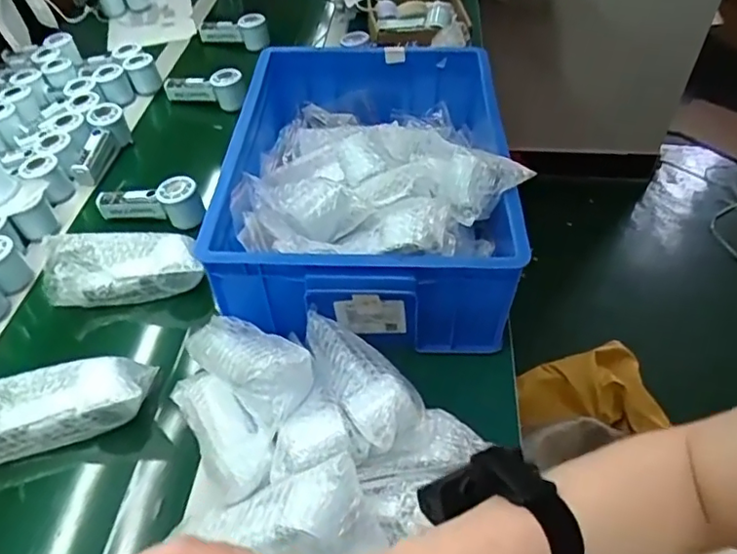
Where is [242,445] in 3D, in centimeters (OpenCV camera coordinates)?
(-12.6, 16.8, 58.2)

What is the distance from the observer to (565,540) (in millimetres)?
301

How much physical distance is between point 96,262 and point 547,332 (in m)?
1.58

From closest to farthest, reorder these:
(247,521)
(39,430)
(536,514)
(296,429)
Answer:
1. (536,514)
2. (247,521)
3. (296,429)
4. (39,430)

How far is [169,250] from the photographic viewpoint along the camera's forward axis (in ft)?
2.47

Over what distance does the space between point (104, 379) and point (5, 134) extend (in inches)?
23.31

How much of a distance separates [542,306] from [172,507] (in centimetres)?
158.5

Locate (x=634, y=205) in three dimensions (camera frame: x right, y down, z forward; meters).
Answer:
(0.872, -0.235, 1.908)

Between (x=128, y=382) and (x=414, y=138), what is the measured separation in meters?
0.43

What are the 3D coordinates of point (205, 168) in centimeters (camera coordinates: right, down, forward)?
(-34.0, -22.6, 120.9)

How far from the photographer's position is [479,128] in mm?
841

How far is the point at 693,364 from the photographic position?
1.89 meters

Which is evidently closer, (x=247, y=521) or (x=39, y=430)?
(x=247, y=521)

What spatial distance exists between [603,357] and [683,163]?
1018 millimetres

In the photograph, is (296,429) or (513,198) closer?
(296,429)

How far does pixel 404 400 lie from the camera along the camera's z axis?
54.3cm

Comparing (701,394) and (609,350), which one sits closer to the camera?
(609,350)

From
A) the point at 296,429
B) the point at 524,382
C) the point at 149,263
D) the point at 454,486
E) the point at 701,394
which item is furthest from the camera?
the point at 701,394

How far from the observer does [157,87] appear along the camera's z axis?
1090 mm

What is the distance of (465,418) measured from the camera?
3.155 feet

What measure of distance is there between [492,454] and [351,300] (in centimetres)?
32.6

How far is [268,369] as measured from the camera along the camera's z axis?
0.55m

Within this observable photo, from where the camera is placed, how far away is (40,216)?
0.83m
